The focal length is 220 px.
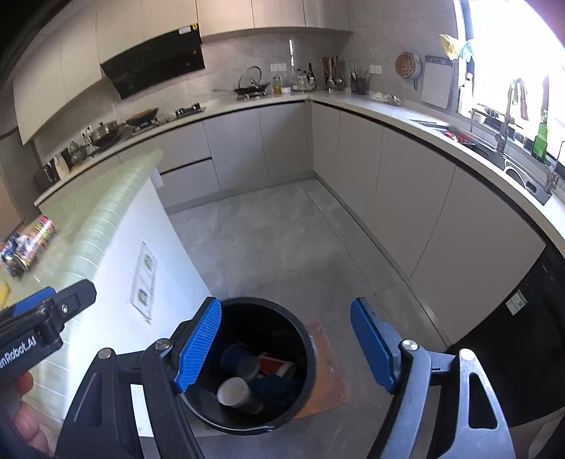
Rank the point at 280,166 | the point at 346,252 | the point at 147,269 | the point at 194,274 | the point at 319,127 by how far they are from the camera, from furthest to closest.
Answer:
1. the point at 280,166
2. the point at 319,127
3. the point at 346,252
4. the point at 194,274
5. the point at 147,269

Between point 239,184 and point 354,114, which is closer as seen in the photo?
point 354,114

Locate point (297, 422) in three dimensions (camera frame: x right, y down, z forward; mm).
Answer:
(52, 724, 659)

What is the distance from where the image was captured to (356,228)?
1.432 meters

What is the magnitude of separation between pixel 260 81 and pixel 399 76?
1.206 m

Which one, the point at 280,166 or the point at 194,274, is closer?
the point at 194,274

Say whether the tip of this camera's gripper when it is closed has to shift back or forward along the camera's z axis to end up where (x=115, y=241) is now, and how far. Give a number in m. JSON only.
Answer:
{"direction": "forward", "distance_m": 0.219}

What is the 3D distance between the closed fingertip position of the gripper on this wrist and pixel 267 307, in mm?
243

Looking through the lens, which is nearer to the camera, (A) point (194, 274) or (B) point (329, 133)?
(A) point (194, 274)

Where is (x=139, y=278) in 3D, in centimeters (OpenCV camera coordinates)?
(-33.6, 7.9, 41.7)

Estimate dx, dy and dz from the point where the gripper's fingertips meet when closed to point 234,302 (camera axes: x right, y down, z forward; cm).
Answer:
(-9.1, 6.7, 24.0)

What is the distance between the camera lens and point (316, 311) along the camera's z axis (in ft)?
3.411

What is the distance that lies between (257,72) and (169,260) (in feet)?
5.935

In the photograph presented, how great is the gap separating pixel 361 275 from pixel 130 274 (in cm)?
109.7

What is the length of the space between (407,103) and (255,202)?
1.414 m

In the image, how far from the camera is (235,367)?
0.430 meters

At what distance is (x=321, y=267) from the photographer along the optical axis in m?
1.233

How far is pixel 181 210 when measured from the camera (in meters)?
1.792

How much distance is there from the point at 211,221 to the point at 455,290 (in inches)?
64.78

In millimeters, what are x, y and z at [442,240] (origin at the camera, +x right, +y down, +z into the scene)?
(637, -12, 714)

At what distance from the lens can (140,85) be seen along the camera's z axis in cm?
122.2

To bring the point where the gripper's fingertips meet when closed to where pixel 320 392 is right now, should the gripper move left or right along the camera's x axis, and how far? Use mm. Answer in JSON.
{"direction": "right", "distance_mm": 82}

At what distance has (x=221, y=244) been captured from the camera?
1.446m

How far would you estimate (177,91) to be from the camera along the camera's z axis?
1.454 m

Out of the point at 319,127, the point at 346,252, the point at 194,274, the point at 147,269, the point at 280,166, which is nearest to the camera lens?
the point at 147,269

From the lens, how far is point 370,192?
1144 mm

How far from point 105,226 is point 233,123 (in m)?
1.419
